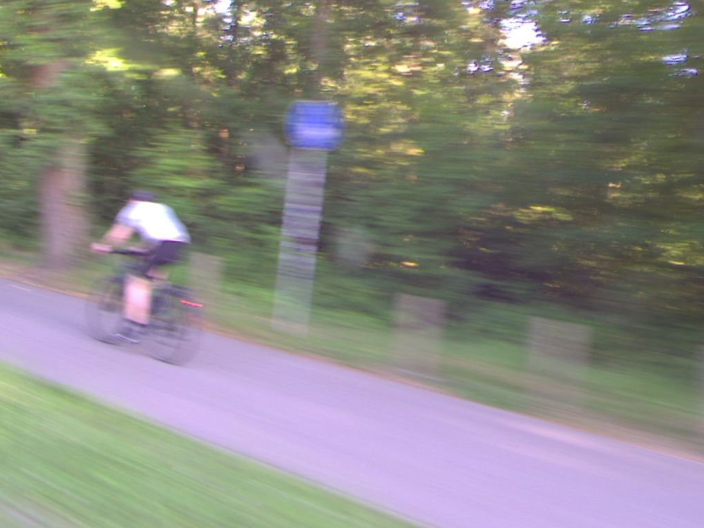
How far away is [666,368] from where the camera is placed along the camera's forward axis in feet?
25.5

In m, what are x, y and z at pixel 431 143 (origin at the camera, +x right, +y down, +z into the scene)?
(1.41, -2.00, 11.79)

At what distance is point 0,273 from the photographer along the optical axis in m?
12.7

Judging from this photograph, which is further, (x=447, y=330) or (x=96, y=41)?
(x=96, y=41)

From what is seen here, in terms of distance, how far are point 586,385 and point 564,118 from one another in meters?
3.97

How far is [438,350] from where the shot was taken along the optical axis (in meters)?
8.72

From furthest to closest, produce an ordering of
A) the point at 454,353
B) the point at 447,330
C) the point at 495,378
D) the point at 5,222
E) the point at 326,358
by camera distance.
1. the point at 5,222
2. the point at 447,330
3. the point at 454,353
4. the point at 326,358
5. the point at 495,378

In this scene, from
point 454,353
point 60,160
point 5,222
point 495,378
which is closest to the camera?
point 495,378

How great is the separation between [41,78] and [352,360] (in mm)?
7274

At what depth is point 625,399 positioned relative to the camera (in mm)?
6977

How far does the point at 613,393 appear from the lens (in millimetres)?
7063

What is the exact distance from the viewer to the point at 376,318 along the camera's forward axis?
37.6 ft

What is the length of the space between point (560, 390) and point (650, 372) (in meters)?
1.63

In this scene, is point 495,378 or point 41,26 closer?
point 495,378

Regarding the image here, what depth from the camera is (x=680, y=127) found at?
344 inches

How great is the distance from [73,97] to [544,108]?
24.0 ft

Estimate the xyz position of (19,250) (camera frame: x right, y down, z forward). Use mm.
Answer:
(-7408, -287, 16519)

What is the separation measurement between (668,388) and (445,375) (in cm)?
248

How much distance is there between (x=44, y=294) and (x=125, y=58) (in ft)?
54.2

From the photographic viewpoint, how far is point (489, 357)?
8410 mm

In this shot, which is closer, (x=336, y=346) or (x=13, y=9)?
(x=336, y=346)

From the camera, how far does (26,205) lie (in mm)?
16098

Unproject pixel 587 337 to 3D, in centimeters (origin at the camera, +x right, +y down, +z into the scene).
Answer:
(306, 92, 860)
